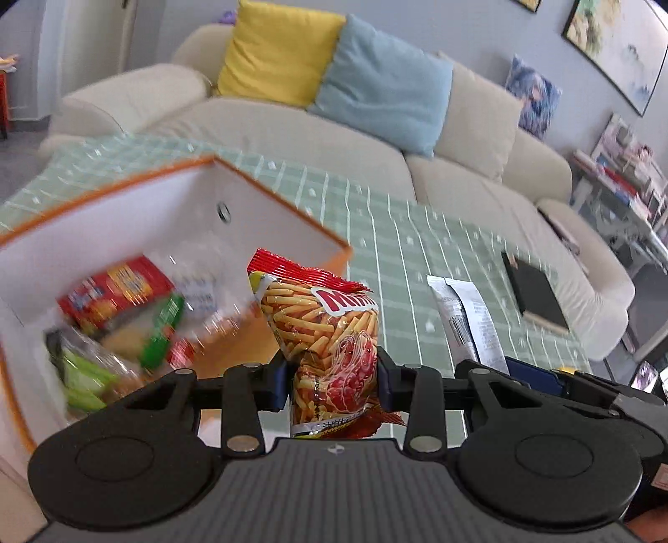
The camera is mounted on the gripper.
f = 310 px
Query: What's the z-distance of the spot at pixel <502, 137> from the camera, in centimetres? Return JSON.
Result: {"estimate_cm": 100.8}
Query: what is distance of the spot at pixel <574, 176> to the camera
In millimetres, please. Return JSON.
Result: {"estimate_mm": 1264}
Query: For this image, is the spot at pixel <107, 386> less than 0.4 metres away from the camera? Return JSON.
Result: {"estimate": true}
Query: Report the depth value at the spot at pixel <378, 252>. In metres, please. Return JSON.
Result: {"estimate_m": 0.496}
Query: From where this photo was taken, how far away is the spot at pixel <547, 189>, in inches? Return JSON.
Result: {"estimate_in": 47.1}
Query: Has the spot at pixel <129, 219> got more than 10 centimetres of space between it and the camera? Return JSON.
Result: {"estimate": true}
